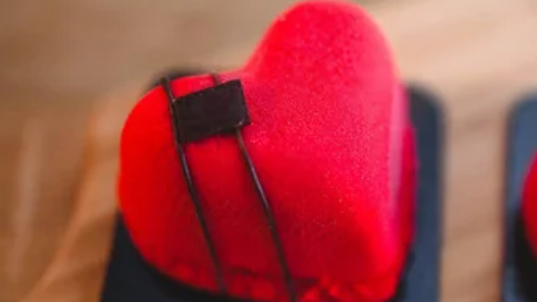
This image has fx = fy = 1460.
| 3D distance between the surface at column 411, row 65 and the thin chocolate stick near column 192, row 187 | 108 mm |
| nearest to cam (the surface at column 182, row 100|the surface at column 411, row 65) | the surface at column 182, row 100 |
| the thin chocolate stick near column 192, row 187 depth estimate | 363 mm |
